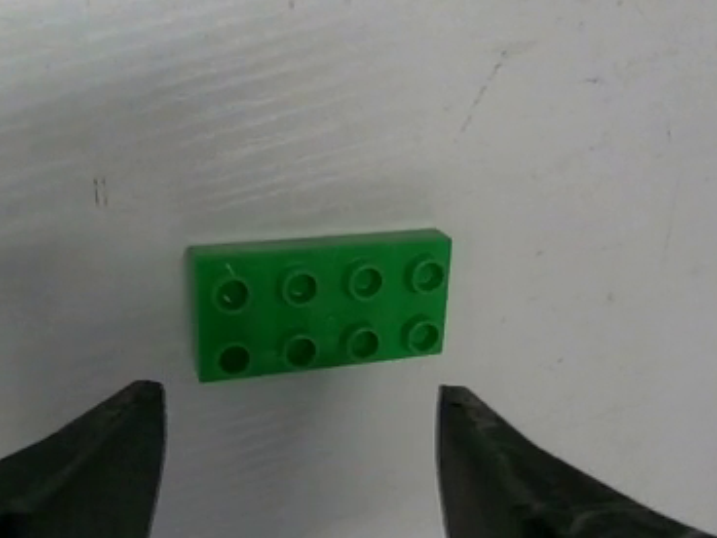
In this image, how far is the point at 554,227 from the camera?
0.690 feet

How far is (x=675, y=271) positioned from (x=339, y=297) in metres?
0.109

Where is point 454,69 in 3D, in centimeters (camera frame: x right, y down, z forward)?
(2.3, -4.7, 18.6)

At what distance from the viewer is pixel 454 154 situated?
0.193 meters

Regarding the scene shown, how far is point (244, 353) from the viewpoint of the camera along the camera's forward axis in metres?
0.180

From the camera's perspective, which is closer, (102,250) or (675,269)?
(102,250)

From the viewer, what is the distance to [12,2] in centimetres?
14.9

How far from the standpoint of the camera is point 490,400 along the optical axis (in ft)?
0.729

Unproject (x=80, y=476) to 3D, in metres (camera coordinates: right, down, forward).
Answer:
(-0.036, 0.027, 0.096)

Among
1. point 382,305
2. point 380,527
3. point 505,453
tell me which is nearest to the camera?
point 505,453

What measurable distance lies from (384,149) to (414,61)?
0.069 feet

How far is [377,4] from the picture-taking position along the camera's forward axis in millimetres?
174

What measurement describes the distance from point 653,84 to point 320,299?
4.15 inches

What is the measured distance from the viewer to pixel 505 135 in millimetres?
196

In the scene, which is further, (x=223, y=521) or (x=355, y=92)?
(x=223, y=521)

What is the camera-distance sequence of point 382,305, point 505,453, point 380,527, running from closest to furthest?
1. point 505,453
2. point 382,305
3. point 380,527

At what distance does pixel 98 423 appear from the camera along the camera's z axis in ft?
0.377

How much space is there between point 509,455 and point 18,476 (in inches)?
2.52

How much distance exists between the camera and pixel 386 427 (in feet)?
0.698

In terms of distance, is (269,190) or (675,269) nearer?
(269,190)

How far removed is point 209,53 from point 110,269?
0.053m

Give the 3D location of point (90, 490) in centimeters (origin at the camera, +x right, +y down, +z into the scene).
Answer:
(-3.6, 3.0, 10.0)

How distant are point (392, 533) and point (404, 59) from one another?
13.6cm
